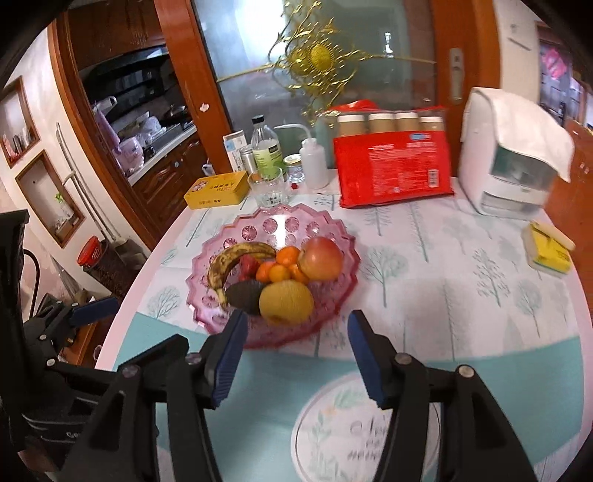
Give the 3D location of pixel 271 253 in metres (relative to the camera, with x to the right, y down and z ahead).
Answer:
(-0.046, -0.004, 0.407)

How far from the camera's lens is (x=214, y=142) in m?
0.646

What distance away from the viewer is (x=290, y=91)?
0.506 m

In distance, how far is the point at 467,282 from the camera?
12.53 inches

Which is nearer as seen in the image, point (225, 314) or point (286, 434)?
point (286, 434)

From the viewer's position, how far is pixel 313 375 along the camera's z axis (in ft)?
0.929

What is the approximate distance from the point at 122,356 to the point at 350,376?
44.9cm

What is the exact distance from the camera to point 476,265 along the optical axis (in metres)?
0.333

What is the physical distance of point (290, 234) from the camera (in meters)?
0.429

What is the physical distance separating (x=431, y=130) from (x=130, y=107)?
2159 mm

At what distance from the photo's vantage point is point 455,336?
0.882 ft

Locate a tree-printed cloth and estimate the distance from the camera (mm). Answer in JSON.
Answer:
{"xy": [463, 267], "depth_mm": 338}

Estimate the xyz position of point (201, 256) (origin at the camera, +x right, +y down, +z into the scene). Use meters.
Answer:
(-0.173, 0.002, 0.384)

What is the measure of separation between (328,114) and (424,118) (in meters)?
0.218

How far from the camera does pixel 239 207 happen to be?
0.577m

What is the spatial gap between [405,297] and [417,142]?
1.057 ft

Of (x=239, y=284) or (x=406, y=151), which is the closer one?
(x=239, y=284)

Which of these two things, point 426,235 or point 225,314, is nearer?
point 225,314
